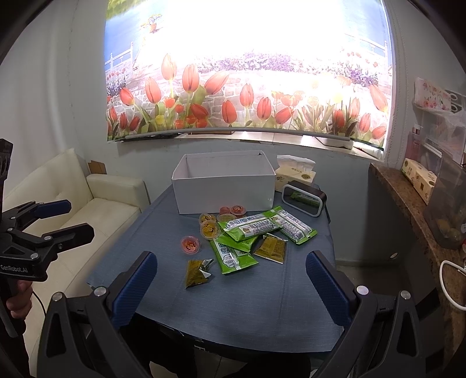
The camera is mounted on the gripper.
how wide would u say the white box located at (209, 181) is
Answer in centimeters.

Approximately 28.3 cm

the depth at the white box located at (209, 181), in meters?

Approximately 0.477 m

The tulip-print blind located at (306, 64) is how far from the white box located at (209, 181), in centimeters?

Approximately 58.8 cm

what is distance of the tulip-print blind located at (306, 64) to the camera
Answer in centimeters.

Approximately 49.2 cm

